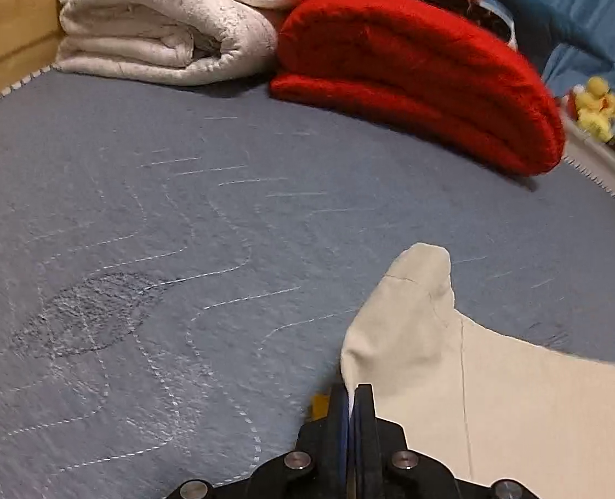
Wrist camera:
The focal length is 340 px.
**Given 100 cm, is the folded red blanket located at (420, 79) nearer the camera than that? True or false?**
True

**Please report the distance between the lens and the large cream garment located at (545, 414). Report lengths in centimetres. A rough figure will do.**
Around 21 cm

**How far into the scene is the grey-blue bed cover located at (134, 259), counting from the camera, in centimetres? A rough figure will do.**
Around 26 cm

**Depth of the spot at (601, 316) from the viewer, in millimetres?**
Around 364 mm

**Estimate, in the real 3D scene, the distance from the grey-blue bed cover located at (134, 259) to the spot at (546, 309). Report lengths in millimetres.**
Around 455 mm

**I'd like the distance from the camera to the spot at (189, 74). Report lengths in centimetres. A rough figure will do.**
Around 52 cm

